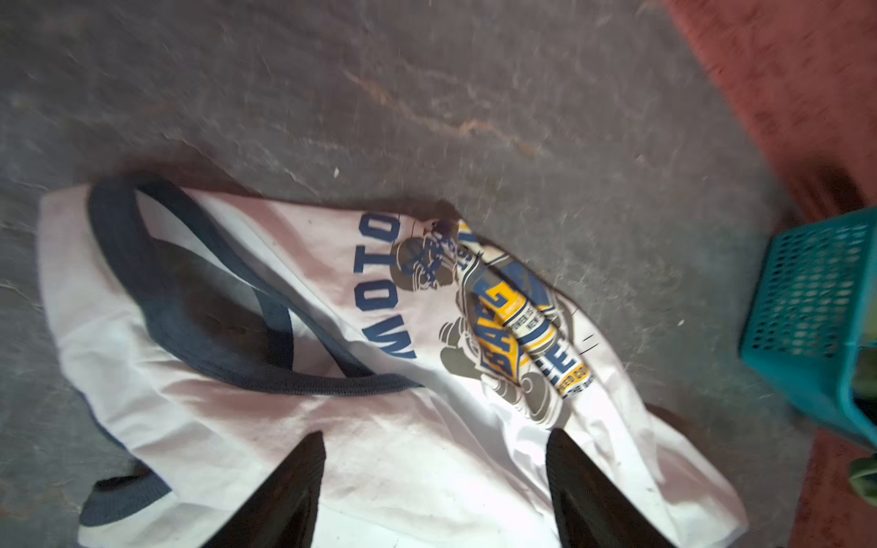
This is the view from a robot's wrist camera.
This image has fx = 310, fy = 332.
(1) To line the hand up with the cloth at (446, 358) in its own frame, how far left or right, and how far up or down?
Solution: Right by 0.9 centimetres, down by 5.3 centimetres
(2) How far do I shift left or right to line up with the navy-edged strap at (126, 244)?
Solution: Left by 13.6 centimetres
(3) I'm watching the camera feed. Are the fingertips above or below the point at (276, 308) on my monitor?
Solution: Below
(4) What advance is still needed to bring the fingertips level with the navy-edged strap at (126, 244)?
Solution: 6.8 centimetres
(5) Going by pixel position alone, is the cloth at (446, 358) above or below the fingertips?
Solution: Above
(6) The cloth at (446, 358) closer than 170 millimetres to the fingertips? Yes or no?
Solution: Yes
